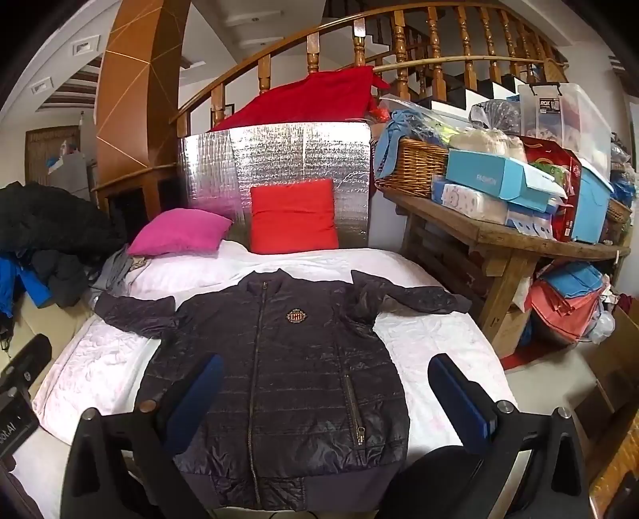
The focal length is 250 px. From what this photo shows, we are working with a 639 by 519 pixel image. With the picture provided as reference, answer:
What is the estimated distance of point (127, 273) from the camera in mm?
740

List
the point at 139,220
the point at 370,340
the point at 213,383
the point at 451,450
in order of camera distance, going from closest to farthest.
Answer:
the point at 213,383 → the point at 451,450 → the point at 370,340 → the point at 139,220

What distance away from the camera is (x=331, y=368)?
445 mm

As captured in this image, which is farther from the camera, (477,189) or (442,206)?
(442,206)

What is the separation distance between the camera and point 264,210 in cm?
111.3

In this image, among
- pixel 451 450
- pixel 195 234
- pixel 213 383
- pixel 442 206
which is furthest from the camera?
pixel 195 234

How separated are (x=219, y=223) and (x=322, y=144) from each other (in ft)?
2.021

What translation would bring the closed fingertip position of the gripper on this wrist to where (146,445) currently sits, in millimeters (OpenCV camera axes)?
(-53, 12, -84)

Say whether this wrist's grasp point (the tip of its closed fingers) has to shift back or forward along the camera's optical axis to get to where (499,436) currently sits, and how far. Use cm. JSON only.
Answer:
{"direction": "back", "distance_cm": 7.9}

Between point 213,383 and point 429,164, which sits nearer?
point 213,383

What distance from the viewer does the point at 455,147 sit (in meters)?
0.663

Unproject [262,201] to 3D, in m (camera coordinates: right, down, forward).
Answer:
(-0.299, -0.389, 1.125)

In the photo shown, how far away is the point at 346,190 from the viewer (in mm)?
1184

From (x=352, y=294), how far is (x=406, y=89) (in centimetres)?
121.4

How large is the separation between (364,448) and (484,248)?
1.786ft

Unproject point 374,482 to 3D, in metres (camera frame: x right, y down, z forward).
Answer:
(0.074, 0.293, 0.263)

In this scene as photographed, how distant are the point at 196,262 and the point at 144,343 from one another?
0.400 metres

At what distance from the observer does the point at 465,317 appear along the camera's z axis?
61.7 centimetres

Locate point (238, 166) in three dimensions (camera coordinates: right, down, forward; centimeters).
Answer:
(-42.8, -57.5, 108.9)

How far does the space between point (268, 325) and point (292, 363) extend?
0.432ft

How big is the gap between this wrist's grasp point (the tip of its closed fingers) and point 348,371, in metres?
0.338

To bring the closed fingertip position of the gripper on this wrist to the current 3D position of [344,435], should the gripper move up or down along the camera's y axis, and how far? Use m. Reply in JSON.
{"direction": "down", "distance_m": 0.202}

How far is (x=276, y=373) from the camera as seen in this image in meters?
0.428

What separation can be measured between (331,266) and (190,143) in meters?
0.971

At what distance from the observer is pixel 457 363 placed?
0.457 meters

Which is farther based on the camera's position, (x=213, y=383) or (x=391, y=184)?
(x=391, y=184)

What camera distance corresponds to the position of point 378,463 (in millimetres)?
289
